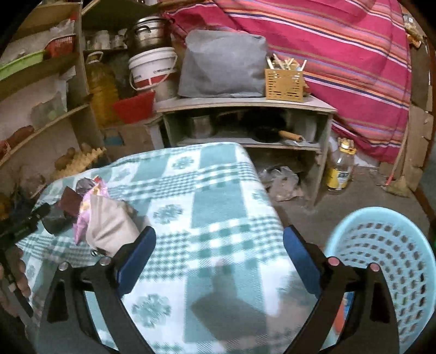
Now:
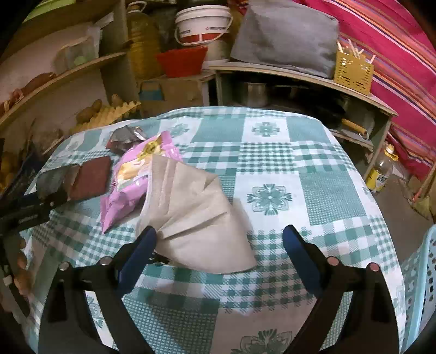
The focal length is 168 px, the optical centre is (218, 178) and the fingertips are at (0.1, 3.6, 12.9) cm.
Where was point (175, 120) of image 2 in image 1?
[121, 166]
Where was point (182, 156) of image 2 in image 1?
[123, 193]
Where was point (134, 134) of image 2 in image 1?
[92, 182]
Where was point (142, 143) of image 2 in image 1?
[92, 189]
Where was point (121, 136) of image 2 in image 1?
[84, 184]
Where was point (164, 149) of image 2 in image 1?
[101, 192]
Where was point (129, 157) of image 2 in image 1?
[86, 197]
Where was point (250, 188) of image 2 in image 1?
[157, 209]
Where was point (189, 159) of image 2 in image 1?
[127, 194]
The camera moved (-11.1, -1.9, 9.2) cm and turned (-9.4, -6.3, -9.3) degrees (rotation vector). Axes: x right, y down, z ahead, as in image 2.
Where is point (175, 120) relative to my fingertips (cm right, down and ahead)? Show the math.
In image 1: (121, 166)
Lens distortion: too large to triangulate
Depth ≈ 30.5 cm
Right of the camera ≈ -8.5 cm
Down from the camera ≈ -11.3 cm
From the fingertips = (right, down, depth) - fingertips = (-8.5, -11.3, 30.5) - (0.1, 3.6, 12.9) = (-8.6, -14.9, 17.6) cm
Between the fingers? no
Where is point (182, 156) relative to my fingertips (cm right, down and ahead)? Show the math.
In image 1: (123, 193)
Lens distortion: too large to triangulate
Depth ≈ 23.8 cm
Right of the camera ≈ -5.2 cm
Down from the camera ≈ -3.3 cm
From the fingertips = (right, down, depth) - fingertips = (-5.2, -3.3, 23.8) - (0.1, 3.6, 12.9) = (-5.3, -6.9, 10.9) cm
Between the fingers? no
